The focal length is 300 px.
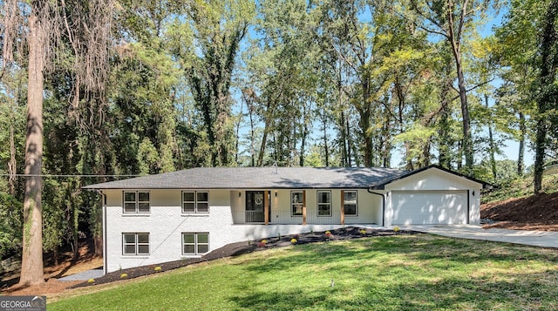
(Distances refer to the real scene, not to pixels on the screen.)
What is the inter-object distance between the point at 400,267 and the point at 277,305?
363 cm

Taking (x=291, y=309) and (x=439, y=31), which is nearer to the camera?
(x=291, y=309)

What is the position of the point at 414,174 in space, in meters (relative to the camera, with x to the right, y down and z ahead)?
(7.10, 1.00, 15.58)

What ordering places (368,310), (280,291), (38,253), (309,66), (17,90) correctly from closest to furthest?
(368,310) → (280,291) → (38,253) → (17,90) → (309,66)

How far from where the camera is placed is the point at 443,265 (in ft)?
24.9

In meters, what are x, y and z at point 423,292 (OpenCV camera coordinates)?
(2.87, 2.73, 5.92)

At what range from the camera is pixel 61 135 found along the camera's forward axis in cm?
2116

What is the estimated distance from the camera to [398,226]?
15.6m

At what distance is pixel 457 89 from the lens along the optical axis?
2342 cm

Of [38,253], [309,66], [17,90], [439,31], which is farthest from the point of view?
[309,66]

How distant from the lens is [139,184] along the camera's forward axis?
16.1m

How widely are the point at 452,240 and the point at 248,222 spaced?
34.0ft

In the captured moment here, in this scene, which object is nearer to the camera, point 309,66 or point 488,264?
point 488,264

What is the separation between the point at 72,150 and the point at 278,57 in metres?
18.1

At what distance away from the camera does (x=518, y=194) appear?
21031 millimetres

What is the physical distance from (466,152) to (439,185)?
16.0 ft

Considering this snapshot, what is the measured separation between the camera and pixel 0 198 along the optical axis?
1725 centimetres

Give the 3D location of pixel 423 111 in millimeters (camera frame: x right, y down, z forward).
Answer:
(12810, -3870, 26406)

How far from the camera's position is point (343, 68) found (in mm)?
27547

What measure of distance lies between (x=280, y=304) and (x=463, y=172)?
686 inches

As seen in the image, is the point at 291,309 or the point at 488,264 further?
the point at 488,264

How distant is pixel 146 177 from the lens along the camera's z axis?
57.7ft

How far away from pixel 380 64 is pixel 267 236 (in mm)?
15705
